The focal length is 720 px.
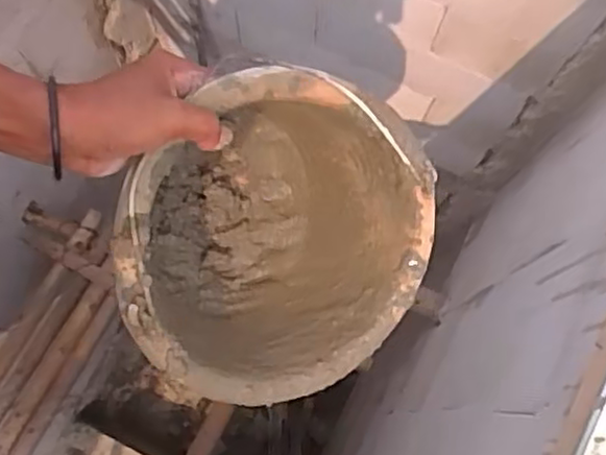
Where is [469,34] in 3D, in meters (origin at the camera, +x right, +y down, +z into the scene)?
(0.371, -0.429, 1.627)

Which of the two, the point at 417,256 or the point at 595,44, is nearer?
the point at 417,256

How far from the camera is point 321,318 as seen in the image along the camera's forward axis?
24.48 inches

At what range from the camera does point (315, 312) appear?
630 mm

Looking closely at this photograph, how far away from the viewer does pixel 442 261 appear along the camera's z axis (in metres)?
2.721

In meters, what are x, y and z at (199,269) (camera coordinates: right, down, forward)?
(-0.091, 0.037, 0.630)

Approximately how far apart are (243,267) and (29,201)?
68.13 inches

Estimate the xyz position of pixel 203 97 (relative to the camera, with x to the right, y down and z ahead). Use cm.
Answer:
(-6.4, -8.4, 46.5)

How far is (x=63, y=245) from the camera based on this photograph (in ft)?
7.019

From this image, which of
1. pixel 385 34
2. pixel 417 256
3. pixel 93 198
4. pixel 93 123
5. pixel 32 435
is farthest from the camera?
pixel 93 198

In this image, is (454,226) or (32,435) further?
(454,226)

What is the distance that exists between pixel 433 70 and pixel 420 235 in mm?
1352

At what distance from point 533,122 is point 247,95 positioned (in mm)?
1534

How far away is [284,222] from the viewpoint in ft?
2.235

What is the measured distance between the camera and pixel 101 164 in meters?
0.440

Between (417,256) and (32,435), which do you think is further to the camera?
(32,435)

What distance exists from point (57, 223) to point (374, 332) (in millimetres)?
1803

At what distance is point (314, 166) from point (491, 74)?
3.921ft

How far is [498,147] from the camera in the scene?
2.090 metres

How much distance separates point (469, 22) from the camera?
5.199ft

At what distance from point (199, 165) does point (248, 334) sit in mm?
155

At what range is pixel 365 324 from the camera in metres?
0.599

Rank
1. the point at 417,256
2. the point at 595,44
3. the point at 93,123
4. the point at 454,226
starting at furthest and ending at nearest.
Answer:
the point at 454,226 > the point at 595,44 > the point at 417,256 > the point at 93,123
